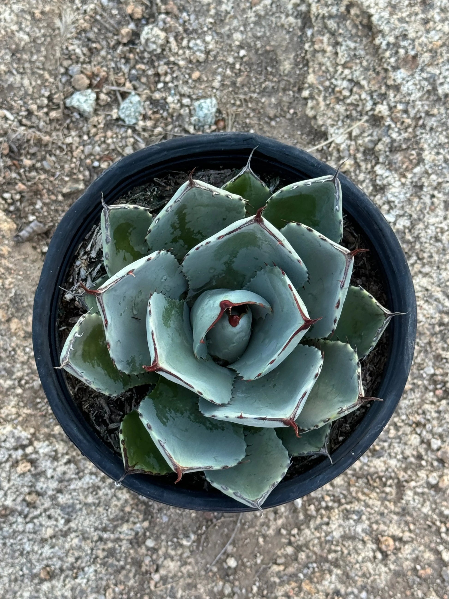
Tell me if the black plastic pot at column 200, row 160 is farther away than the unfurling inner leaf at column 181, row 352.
yes
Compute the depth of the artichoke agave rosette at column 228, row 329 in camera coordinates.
45.7 cm
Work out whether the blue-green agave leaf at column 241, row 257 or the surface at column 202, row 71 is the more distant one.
the surface at column 202, row 71
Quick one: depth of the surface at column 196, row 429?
47.7 cm
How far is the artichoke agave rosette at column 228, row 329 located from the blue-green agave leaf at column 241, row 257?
4.9 cm
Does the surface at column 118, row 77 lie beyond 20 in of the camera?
yes
